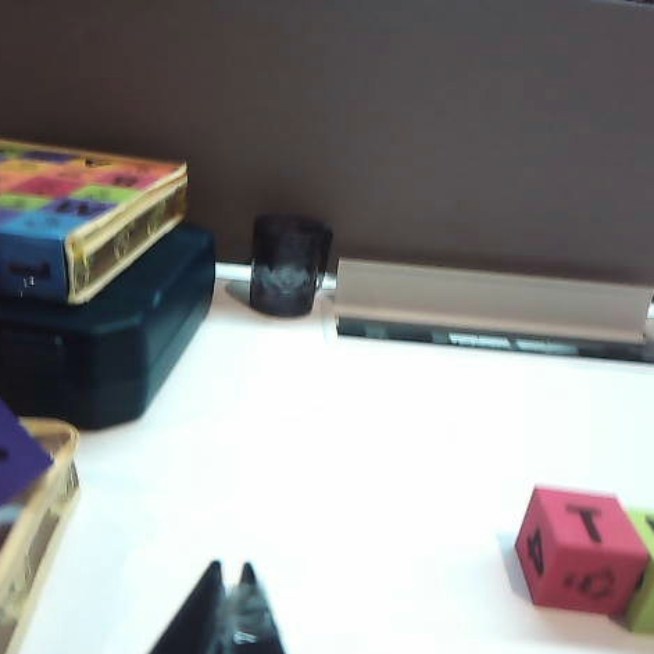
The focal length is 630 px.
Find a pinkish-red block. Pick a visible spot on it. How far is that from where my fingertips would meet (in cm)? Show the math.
Where the fingertips would meet: pixel (229, 587), depth ≈ 9.5 cm
Pinkish-red block: pixel (582, 556), depth ≈ 34.7 cm
Forward = object depth - fingertip depth = 34.7 - 9.5 = 25.2 cm
Right of the fingertips ≈ 16.9 cm
Down from the fingertips ≈ 8.3 cm
Total distance = sqrt(forward^2 + right^2 + down^2) = sqrt(25.2^2 + 16.9^2 + 8.3^2) = 31.5 cm
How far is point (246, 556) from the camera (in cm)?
38.1
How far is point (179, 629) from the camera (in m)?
0.08
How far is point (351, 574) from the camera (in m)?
0.38
